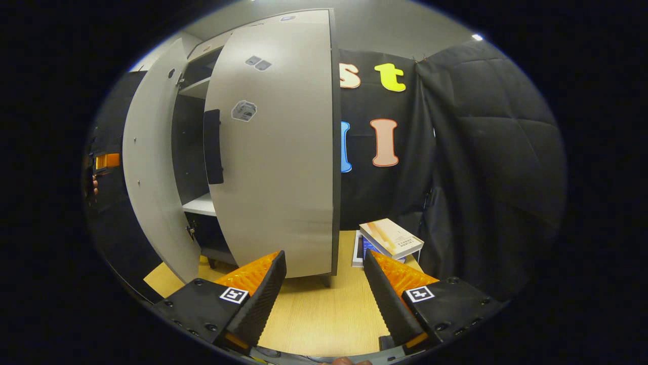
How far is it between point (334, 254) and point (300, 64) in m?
0.489

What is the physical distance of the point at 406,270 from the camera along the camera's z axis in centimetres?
9.3

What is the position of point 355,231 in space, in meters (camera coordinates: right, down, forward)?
(0.162, 0.272, 0.813)

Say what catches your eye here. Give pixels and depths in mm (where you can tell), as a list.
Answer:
- cabinet (203, 152)
- table (324, 319)
- books (391, 238): 583 mm

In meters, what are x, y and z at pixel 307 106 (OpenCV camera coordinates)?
(-0.030, -0.158, 0.249)

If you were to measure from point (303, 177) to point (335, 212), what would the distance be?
110 millimetres

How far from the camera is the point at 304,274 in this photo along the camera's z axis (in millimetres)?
384

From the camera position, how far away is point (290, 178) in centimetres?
28.8

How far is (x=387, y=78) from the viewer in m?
0.731

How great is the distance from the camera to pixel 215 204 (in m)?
0.275

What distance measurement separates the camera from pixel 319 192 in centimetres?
31.0

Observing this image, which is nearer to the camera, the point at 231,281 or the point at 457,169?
the point at 231,281

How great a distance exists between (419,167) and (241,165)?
899 millimetres

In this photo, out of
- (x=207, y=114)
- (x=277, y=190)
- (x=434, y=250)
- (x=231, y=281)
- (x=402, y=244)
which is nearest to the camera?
(x=231, y=281)

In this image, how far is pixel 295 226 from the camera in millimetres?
325

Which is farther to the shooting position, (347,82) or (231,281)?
(347,82)

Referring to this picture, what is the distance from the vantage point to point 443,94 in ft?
1.934

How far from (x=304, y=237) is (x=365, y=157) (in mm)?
640
